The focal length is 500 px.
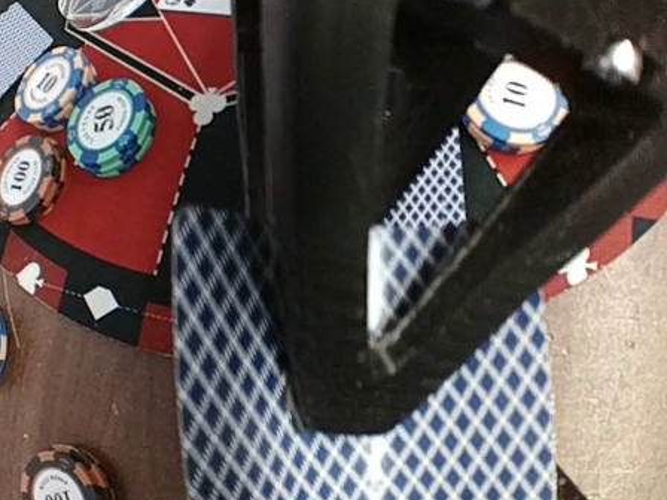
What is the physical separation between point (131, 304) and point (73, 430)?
5.7 centimetres

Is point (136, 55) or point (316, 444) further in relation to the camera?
point (136, 55)

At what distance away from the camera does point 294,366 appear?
64 millimetres

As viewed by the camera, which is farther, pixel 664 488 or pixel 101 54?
pixel 101 54

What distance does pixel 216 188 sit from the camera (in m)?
0.183

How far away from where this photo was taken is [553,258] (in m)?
0.059

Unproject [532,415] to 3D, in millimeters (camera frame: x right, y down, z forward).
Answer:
(30, 26, 70)

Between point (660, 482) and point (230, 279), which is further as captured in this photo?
point (660, 482)

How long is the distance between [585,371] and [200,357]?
5.14 inches

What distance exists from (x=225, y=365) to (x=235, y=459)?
13 mm

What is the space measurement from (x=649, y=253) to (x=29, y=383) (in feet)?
0.808

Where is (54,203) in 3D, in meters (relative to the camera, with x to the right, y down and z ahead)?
(-0.121, -0.019, 0.194)

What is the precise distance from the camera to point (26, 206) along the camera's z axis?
0.186 meters

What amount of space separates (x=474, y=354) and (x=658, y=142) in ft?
0.130

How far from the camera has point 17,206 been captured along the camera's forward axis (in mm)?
187

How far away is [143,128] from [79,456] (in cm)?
12.8

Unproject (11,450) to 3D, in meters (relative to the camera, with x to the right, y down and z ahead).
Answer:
(-0.138, 0.085, 0.173)

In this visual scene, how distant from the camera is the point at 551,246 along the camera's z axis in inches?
2.27

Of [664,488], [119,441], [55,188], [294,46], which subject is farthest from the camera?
[55,188]

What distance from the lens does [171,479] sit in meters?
0.161

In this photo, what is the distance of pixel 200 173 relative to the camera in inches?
7.32

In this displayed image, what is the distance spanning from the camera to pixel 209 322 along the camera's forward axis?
69 mm

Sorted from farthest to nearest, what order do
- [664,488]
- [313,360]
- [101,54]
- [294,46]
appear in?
[101,54], [664,488], [313,360], [294,46]
